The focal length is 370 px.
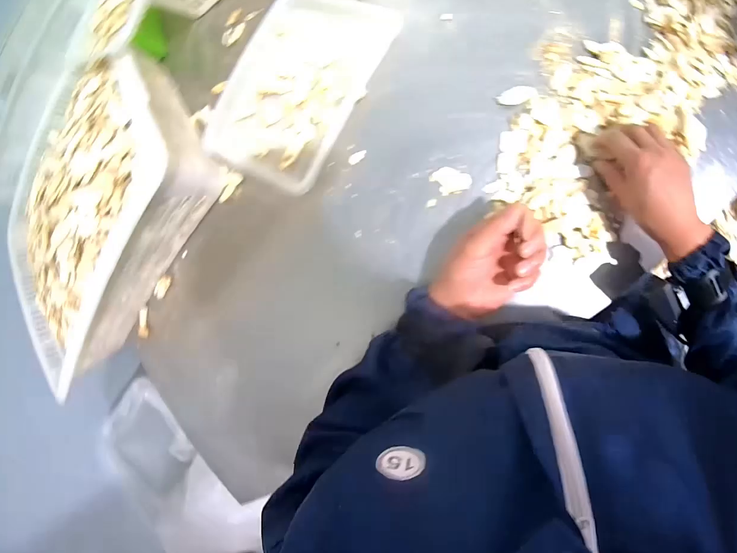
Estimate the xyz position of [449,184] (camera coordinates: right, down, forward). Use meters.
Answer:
(0.090, -0.104, 0.401)

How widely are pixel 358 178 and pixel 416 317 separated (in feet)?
0.593

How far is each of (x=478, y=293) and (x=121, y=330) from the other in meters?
0.590

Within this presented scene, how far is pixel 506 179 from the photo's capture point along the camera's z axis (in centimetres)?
37.7

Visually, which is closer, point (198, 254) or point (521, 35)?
point (521, 35)

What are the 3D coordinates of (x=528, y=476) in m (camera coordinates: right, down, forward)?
(0.082, 0.112, 0.167)

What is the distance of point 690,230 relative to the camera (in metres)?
0.240

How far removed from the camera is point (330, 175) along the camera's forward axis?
0.442 metres

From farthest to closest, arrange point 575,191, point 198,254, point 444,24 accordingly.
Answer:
point 198,254
point 444,24
point 575,191

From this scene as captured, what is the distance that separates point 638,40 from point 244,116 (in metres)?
0.547

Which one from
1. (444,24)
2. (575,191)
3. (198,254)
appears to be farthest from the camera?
(198,254)

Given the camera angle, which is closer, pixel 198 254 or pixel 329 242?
pixel 329 242

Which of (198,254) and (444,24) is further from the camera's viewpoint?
(198,254)

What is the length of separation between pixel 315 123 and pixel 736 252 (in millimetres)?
803

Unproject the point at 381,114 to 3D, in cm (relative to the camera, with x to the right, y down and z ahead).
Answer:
(1.1, -19.5, 41.6)

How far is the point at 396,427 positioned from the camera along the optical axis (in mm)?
258

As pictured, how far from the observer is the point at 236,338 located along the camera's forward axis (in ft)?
1.665

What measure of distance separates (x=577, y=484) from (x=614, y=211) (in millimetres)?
320

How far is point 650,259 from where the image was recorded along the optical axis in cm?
33.5

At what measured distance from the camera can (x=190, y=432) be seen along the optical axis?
1.877 feet

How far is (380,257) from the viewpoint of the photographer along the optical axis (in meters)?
0.436

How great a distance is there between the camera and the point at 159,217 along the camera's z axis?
0.402 metres

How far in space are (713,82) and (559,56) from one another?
0.760ft
